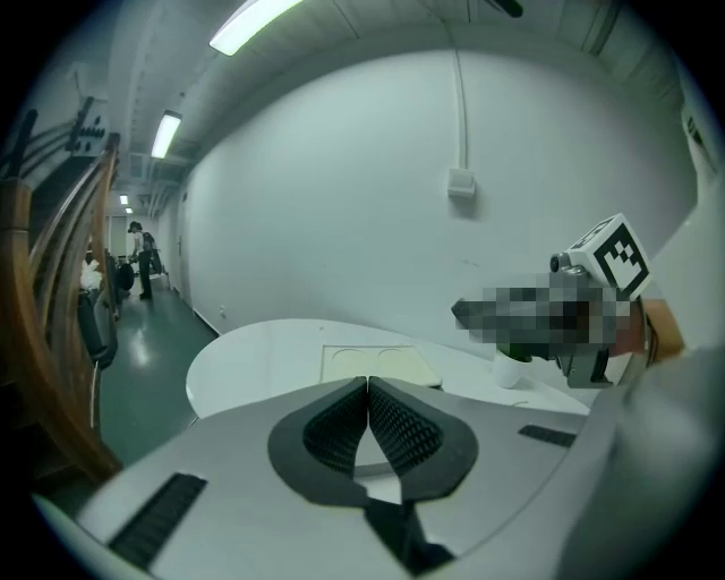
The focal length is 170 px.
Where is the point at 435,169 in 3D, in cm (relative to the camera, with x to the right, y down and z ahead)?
(25.2, -43.8, 50.7)

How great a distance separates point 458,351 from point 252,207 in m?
1.385

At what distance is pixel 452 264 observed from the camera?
0.548 m

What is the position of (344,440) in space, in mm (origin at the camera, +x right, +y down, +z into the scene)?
(-11, 81, 76)

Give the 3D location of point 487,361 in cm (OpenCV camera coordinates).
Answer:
(42.9, 24.4, 49.9)

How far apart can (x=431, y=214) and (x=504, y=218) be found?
0.831 feet

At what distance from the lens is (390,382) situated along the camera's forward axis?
9.9cm

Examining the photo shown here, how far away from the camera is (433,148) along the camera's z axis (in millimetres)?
492

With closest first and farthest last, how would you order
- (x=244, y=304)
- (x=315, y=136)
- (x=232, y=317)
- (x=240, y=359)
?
(x=240, y=359) → (x=315, y=136) → (x=244, y=304) → (x=232, y=317)

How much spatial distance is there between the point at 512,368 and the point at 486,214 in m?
0.479

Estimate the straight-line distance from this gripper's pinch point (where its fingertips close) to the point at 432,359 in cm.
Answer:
47.3

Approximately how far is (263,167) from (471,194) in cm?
117.2

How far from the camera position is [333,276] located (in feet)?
2.472

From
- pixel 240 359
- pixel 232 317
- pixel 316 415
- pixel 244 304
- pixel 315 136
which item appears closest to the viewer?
pixel 316 415

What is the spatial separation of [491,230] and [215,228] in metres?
1.968

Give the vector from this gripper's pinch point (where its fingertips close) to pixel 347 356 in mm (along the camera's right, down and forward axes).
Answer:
(-47, 89, 254)

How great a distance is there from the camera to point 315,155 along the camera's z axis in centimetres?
68.9

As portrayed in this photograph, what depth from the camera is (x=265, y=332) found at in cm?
53.6

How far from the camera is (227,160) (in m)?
1.051

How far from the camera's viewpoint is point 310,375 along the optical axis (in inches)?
15.19

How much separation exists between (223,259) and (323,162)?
1184 millimetres

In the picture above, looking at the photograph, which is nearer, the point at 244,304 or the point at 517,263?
the point at 517,263

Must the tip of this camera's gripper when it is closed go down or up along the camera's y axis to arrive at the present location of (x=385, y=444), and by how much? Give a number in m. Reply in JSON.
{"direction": "down", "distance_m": 0.036}

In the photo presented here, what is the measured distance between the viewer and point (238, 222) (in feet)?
3.399

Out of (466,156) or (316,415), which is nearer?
(316,415)

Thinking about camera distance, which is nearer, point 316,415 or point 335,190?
point 316,415

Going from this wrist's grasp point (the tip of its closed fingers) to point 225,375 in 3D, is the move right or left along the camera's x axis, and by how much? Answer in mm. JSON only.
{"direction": "left", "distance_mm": 336}
